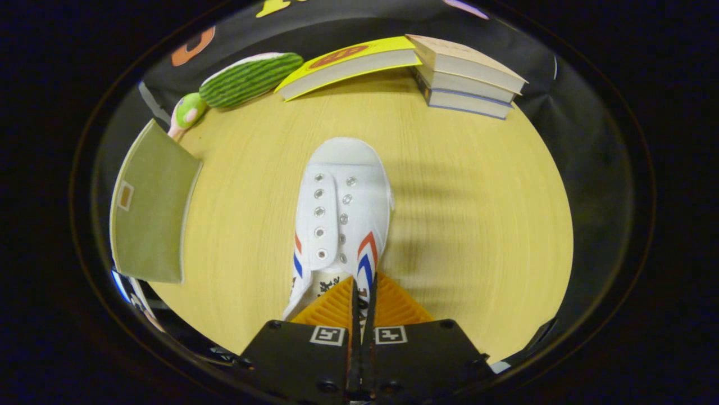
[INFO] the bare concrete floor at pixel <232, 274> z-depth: not found
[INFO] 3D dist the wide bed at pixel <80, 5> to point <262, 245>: no wide bed visible
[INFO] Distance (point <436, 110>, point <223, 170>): 387 millimeters
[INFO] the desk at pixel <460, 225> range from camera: 182 millimeters
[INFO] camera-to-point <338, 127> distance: 247 millimeters
